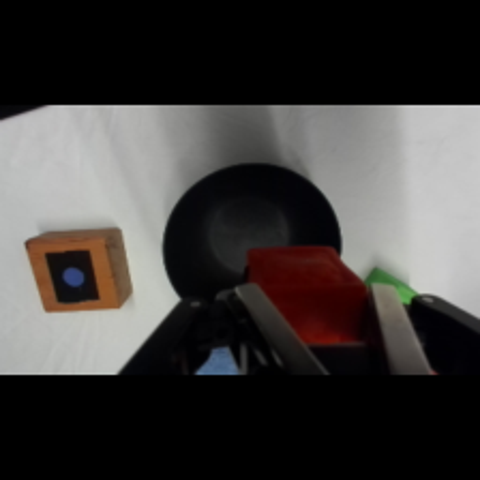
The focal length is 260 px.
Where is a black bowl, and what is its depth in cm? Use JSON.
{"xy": [232, 213], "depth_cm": 30.1}
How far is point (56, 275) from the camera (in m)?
0.28
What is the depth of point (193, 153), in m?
0.28
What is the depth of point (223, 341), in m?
0.11
